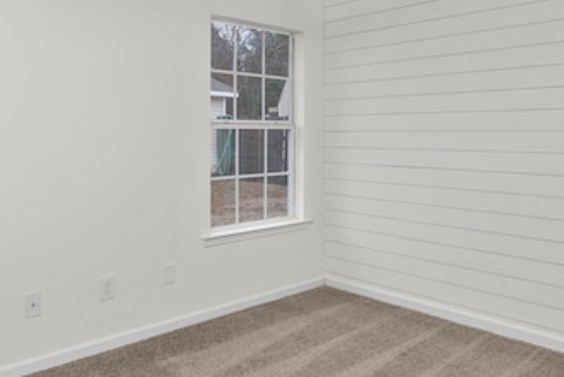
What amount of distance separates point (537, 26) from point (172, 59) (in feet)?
7.62

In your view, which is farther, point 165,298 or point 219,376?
point 165,298

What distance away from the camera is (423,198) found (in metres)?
3.90

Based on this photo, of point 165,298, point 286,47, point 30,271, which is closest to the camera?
point 30,271

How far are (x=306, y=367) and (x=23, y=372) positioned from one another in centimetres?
152

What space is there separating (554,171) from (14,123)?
3.11 metres

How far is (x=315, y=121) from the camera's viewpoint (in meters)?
4.48

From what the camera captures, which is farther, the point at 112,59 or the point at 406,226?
the point at 406,226

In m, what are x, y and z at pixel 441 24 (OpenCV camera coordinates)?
(1.13, -1.16, 3.68)

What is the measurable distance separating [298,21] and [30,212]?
8.04 feet

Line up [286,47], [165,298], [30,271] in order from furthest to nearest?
[286,47], [165,298], [30,271]

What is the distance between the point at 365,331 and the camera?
3.62 metres

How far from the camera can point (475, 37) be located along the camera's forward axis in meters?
3.51

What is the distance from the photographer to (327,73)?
4.49 meters

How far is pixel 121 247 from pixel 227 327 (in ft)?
2.97

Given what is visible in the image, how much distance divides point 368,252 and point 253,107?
1460 mm

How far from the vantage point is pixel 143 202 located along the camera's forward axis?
3424 mm

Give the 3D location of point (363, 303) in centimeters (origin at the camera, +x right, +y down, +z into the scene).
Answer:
(62, 86, 417)

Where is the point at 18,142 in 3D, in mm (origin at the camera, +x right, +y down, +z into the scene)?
(-1412, -257, 2889)

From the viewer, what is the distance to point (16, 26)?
281 cm

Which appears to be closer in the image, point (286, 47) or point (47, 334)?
point (47, 334)

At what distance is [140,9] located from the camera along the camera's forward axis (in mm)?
3283

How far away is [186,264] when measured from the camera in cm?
369
